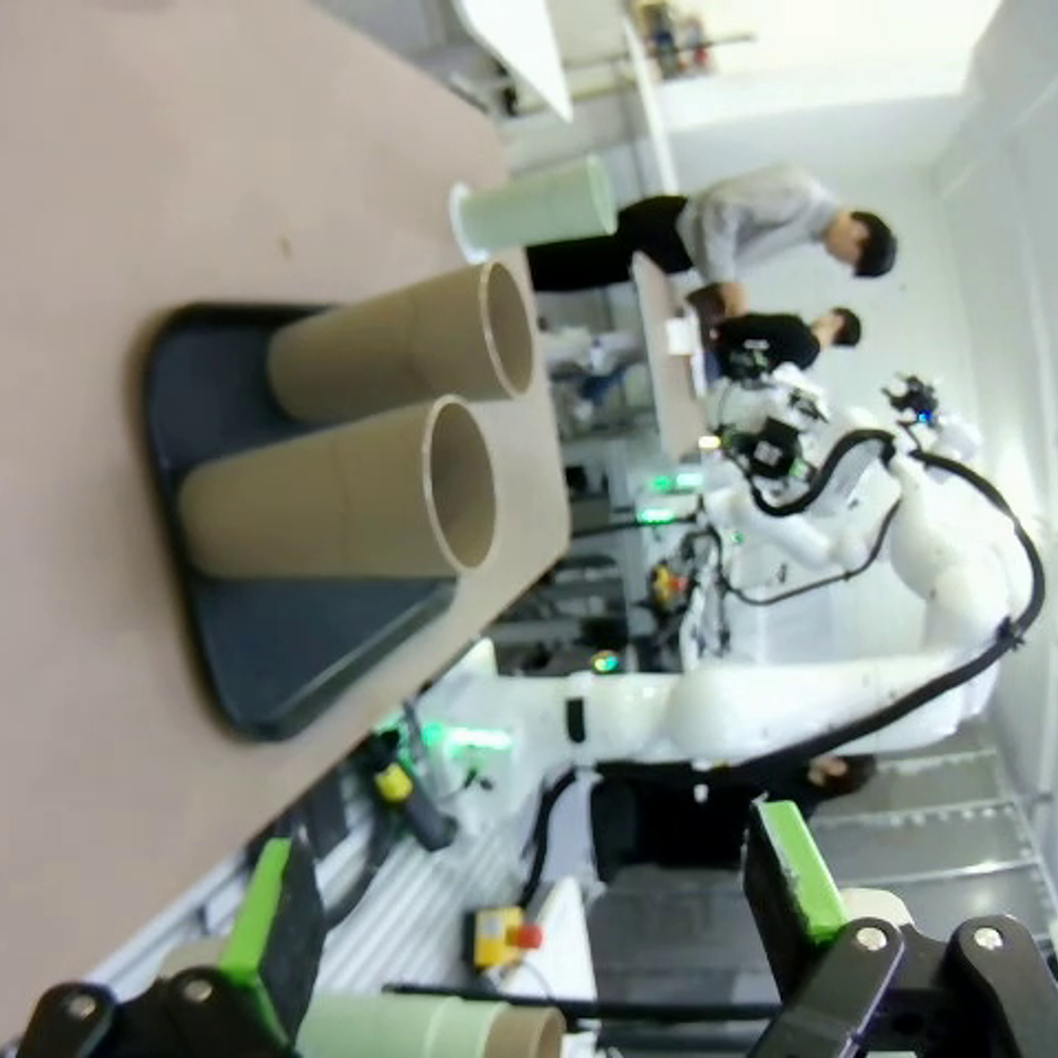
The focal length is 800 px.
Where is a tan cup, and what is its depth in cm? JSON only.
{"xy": [455, 331], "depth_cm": 43.5}
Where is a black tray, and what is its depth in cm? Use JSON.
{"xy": [283, 644], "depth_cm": 49.5}
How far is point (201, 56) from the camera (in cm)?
44.7
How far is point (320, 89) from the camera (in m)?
0.59
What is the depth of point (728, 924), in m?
3.60
